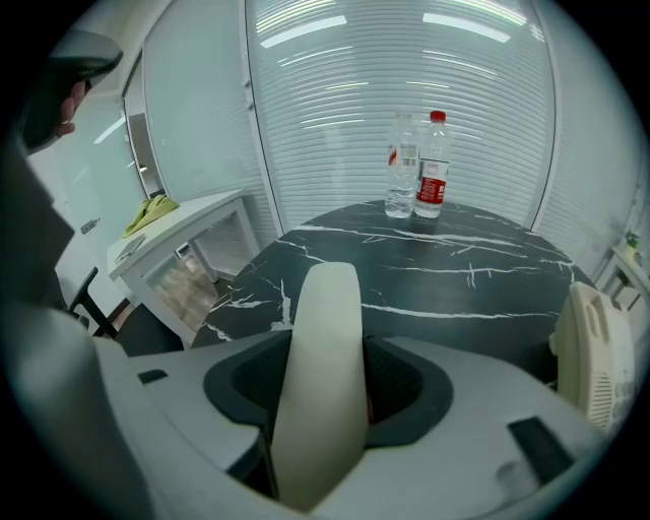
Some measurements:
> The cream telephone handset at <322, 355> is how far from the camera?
about 9.4 cm
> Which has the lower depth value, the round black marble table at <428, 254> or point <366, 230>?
the round black marble table at <428, 254>
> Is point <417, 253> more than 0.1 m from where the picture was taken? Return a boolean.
true
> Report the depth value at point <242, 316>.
about 14.8 cm
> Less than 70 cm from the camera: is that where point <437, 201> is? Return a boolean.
true
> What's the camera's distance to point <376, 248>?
about 22.7 cm
